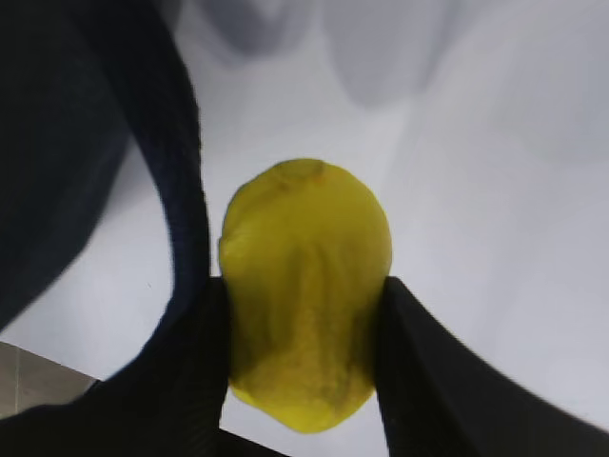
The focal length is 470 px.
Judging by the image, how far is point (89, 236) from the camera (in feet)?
0.86

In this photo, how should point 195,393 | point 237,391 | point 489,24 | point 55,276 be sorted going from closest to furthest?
point 195,393, point 237,391, point 489,24, point 55,276

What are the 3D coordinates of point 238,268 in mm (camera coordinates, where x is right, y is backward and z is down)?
(-15, -102, 12)

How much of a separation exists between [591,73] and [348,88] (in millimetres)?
93

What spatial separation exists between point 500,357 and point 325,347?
0.533ft

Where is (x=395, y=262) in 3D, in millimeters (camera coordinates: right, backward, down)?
(43, -224, 24)

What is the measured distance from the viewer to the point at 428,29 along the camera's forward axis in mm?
185

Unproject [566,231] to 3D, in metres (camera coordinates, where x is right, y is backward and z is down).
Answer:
(0.111, -0.202, 0.009)

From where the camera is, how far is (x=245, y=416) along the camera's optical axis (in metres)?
0.28

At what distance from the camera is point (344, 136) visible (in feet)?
0.69

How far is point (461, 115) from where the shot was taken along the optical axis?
0.19m

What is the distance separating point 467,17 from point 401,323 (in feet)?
0.45

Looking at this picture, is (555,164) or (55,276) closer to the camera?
(555,164)

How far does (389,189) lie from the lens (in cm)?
21.3

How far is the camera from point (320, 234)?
99mm

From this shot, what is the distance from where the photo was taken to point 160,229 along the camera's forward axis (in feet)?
0.82

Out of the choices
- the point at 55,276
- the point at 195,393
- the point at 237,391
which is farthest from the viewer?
the point at 55,276

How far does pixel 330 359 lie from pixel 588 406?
193 millimetres

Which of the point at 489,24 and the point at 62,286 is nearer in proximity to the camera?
the point at 489,24

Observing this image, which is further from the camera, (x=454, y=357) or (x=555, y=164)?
(x=555, y=164)

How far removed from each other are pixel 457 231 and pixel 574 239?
1.88 inches

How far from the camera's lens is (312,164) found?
0.349 feet

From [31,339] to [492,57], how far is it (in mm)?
309
